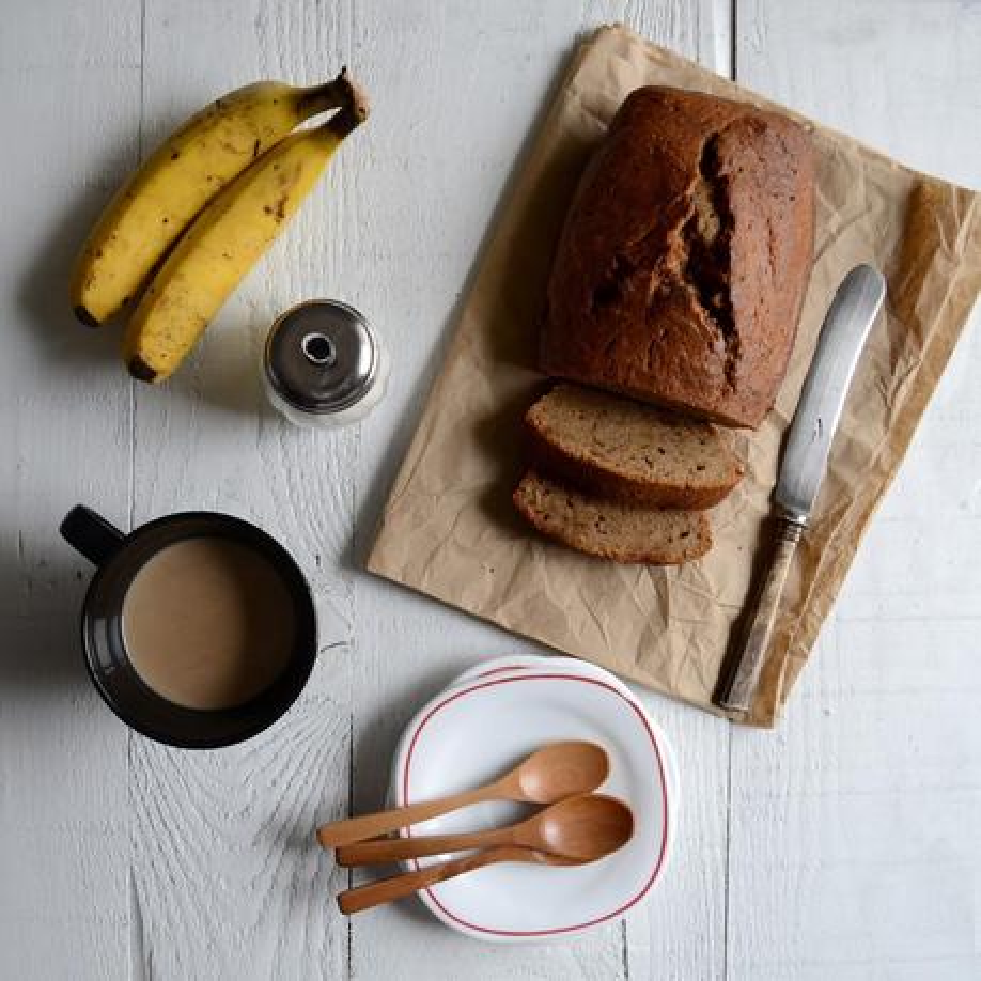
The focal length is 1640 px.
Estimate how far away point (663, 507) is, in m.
0.801
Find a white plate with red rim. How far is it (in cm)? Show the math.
Location: (501, 742)
Endpoints: (503, 659), (573, 932)
Size in the image = sqrt((573 - 503)^2 + (932 - 659)^2) = 282 px
Physical size: about 13.7 cm
Distance from the camera = focal length * physical size / size in the image = 1640 * 13.7 / 282 = 79.7 cm
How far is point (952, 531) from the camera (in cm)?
82.6
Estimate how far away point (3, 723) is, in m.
0.823
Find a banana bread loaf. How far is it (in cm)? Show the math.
Location: (687, 255)
Endpoints: (652, 400), (721, 101)
Size in the image = sqrt((721 - 652)^2 + (400 - 101)^2) = 307 px
Physical size: about 14.3 cm
Distance from the camera = focal length * physical size / size in the image = 1640 * 14.3 / 307 = 76.4 cm
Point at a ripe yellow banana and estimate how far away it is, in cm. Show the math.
Location: (227, 244)
Endpoints: (129, 368), (355, 90)
Size in the image = sqrt((355 - 129)^2 + (368 - 90)^2) = 358 px
Physical size: about 16.9 cm
Distance from the camera = focal length * physical size / size in the image = 1640 * 16.9 / 358 = 77.4 cm
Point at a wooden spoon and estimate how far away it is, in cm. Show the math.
Location: (531, 832)
Endpoints: (338, 858), (631, 819)
Size in the image = sqrt((631 - 338)^2 + (858 - 819)^2) = 296 px
Physical size: about 14.2 cm
Distance from the camera = focal length * physical size / size in the image = 1640 * 14.2 / 296 = 78.7 cm
